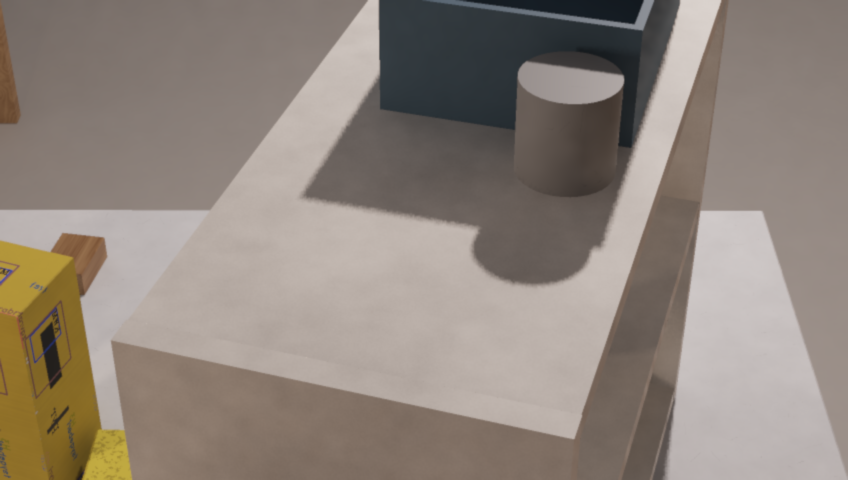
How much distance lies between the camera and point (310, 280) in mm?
745

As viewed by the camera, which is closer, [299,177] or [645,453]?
[299,177]

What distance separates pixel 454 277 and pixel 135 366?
16.1 cm

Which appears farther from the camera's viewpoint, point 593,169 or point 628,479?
point 628,479

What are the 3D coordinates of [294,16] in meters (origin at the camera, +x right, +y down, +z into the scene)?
(-0.296, -0.511, 3.451)

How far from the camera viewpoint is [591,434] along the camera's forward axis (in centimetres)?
92.5

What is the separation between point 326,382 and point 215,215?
148mm

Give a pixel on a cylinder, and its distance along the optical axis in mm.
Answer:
(567,123), 778 mm

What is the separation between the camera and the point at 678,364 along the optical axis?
4.019 feet

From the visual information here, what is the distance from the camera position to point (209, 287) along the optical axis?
0.740 metres

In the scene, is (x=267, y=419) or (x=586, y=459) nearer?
(x=267, y=419)

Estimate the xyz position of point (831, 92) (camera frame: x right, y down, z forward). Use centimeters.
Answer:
(85.9, -31.1, 317.8)

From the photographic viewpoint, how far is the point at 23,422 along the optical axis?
1.096 m

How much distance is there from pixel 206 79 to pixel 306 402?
2.592 metres

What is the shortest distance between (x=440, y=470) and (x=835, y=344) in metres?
1.940

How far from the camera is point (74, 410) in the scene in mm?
1140

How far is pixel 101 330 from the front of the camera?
1.323 metres

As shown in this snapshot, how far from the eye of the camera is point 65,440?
3.728ft
